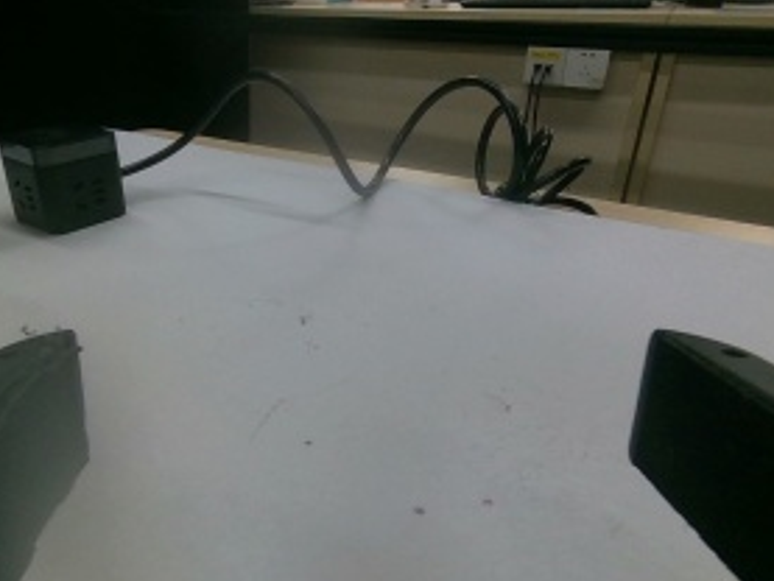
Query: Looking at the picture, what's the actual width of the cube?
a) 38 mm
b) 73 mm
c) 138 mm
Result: b) 73 mm
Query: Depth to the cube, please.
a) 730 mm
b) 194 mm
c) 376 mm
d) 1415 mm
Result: c) 376 mm
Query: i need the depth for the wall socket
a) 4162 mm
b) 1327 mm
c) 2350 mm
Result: b) 1327 mm
